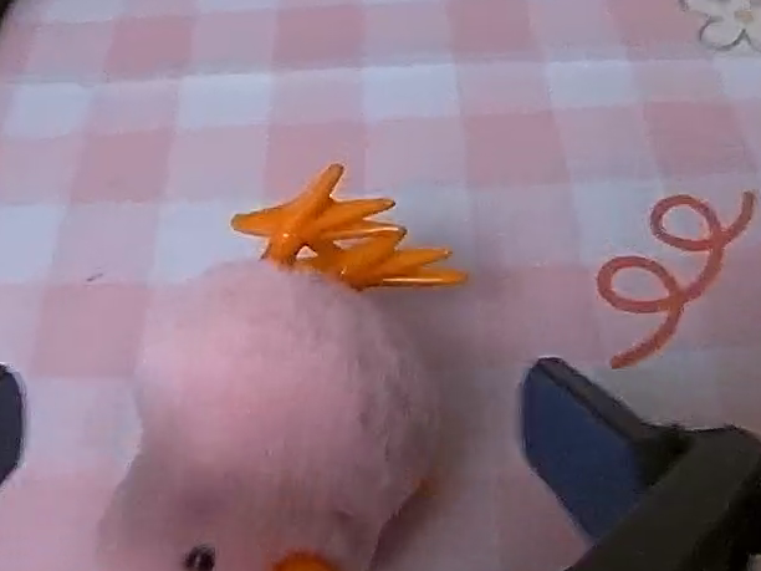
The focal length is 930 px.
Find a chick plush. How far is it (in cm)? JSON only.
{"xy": [284, 402], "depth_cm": 14.8}
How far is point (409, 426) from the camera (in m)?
0.16
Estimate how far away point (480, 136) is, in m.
0.25
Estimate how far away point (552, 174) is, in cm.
23.7
